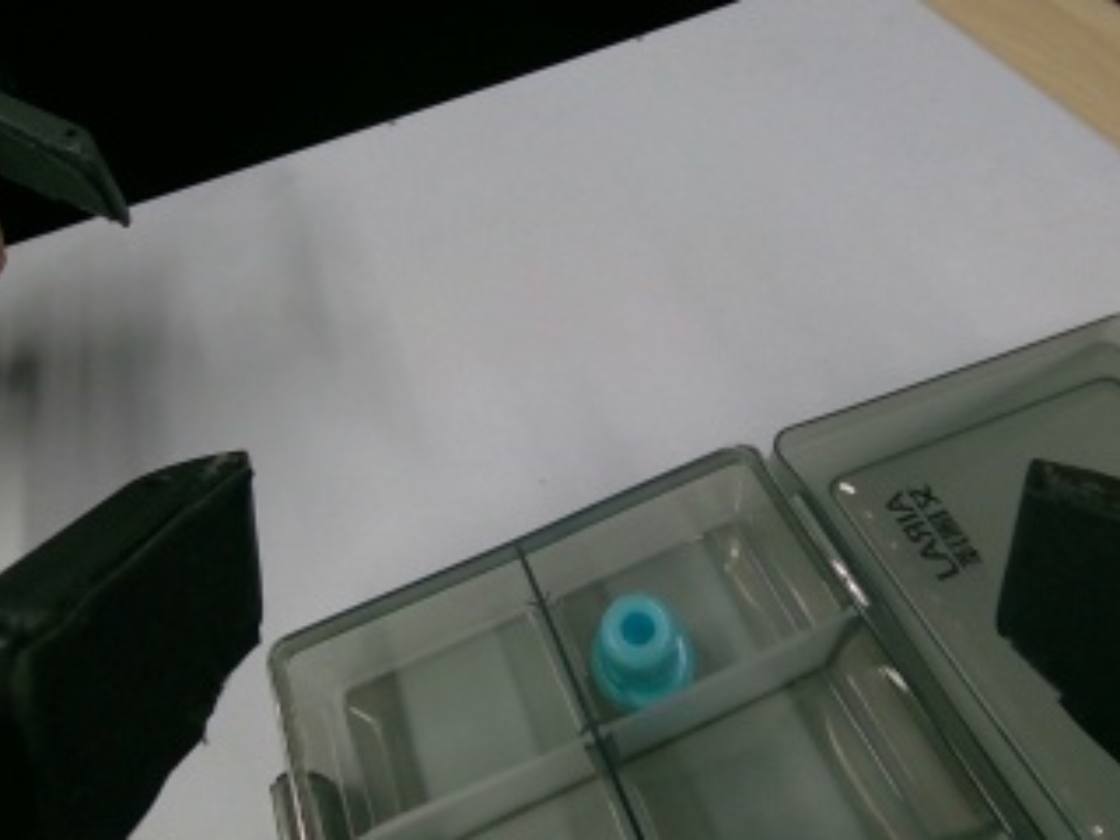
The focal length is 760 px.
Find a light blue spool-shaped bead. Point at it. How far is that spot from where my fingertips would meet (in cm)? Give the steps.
Where the fingertips would meet: at (611, 464), depth ≈ 11.2 cm
Light blue spool-shaped bead: at (642, 670), depth ≈ 17.1 cm
Forward = object depth - fingertip depth = 17.1 - 11.2 = 5.9 cm
Right of the fingertips ≈ 1.2 cm
Down from the fingertips ≈ 5.0 cm
Distance = √(forward² + right² + down²) = √(5.9² + 1.2² + 5.0²) = 7.8 cm
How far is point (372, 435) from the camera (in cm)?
26.0
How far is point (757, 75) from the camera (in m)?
0.34
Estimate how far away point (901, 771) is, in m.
0.18
